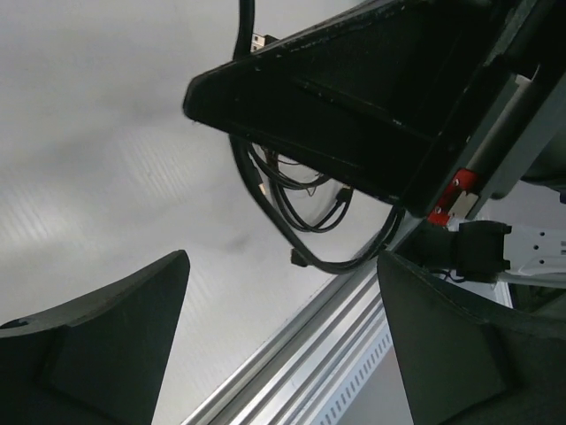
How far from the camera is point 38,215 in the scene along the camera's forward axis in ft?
0.82

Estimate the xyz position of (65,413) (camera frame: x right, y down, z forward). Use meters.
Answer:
(-0.043, 0.040, 0.072)

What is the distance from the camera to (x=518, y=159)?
0.11 m

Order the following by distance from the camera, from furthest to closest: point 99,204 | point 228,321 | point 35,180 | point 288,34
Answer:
point 288,34, point 228,321, point 99,204, point 35,180

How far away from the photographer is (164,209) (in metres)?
0.31

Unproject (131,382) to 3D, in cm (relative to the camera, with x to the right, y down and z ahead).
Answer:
(-4.0, 4.5, 9.7)

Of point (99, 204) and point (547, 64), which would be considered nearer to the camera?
point (547, 64)

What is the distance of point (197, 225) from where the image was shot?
33.1cm

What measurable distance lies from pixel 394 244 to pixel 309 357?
0.23 m

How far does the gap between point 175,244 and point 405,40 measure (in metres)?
0.26

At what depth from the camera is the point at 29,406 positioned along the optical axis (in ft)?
0.21

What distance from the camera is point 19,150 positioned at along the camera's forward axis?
0.803 ft

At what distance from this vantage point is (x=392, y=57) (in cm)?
10.7

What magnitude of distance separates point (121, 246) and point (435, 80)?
26.1 centimetres

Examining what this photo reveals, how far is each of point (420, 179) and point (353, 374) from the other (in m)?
0.42

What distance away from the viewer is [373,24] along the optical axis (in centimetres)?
10.3

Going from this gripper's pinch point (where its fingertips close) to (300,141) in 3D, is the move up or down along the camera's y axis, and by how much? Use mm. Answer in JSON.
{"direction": "up", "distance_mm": 45}

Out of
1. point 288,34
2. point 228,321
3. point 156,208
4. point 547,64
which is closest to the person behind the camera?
point 547,64

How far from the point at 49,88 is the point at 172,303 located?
0.22 meters

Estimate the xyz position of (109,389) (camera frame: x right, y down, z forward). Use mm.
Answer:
(-40, 41, 85)

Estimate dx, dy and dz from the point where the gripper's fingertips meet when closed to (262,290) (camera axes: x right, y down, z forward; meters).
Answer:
(-0.013, 0.058, 0.231)

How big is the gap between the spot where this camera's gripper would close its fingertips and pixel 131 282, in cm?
6.1

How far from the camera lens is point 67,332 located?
0.227ft

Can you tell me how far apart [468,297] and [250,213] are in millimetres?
292

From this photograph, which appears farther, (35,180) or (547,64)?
(35,180)

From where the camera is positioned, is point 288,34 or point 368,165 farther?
point 288,34

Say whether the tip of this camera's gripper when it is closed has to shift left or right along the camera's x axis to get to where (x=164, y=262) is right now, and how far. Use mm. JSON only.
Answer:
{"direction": "left", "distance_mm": 38}
